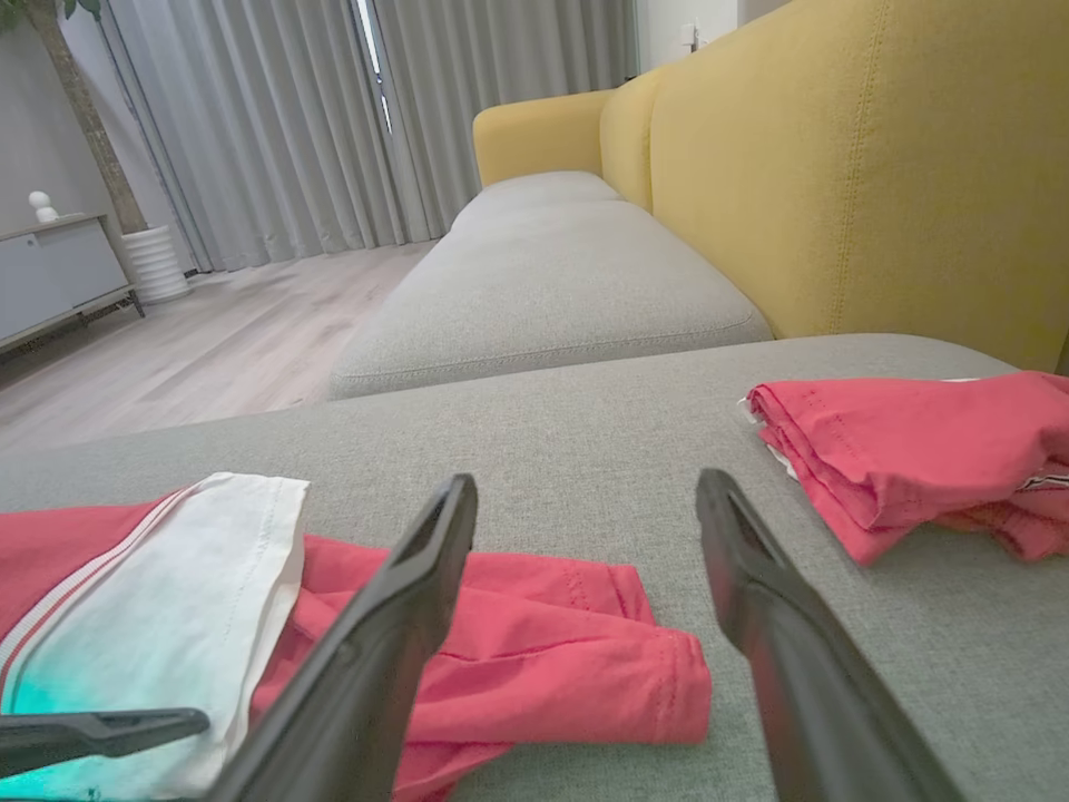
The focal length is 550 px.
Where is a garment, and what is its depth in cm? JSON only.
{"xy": [1010, 455], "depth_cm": 20.3}
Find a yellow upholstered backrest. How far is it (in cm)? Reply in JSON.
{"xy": [892, 131], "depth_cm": 49.2}
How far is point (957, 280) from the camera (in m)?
0.557
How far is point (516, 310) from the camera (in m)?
0.678
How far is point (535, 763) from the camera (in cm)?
17.8
